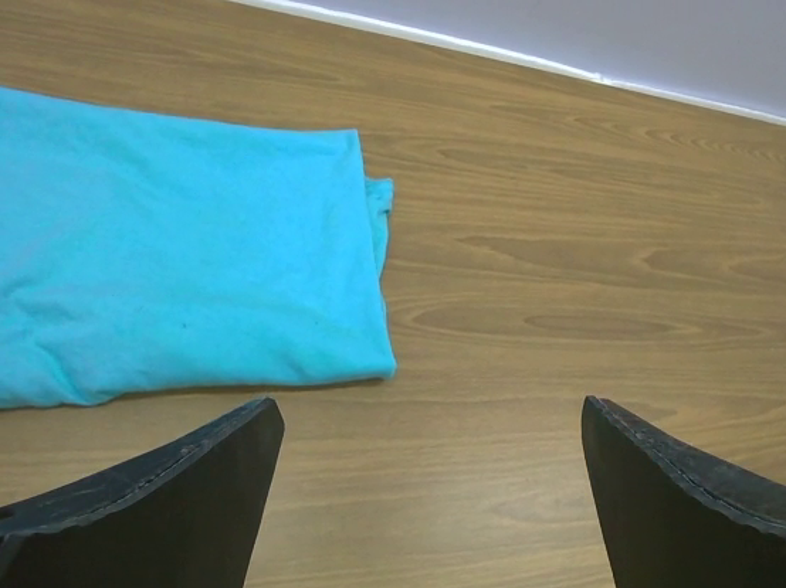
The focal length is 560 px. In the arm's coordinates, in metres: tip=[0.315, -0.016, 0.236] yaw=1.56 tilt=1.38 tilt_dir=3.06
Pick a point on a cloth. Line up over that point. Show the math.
Cloth: at (175, 251)
Spot straight below the gripper: (330, 536)
Offset right in the picture ≈ -0.121 m
Offset up in the picture ≈ 0.172 m
Picture right, in the arm's axes = (cos(yaw), sin(yaw)) = (cos(1.56), sin(1.56)) = (0.011, 1.000)
Picture up, in the arm's axes = (-sin(yaw), cos(yaw)) = (-1.000, 0.011)
Move = offset right × picture right + offset up × picture up = -0.121 × (0.011, 1.000) + 0.172 × (-1.000, 0.011) = (-0.173, -0.119) m
New position = tip + move = (0.315, -0.016) + (-0.173, -0.119) = (0.142, -0.135) m
Distance to move = √((-0.173)² + (-0.119)²) = 0.210 m
Already lined up (within 0.02 m)? 0.210 ≥ 0.02, so no
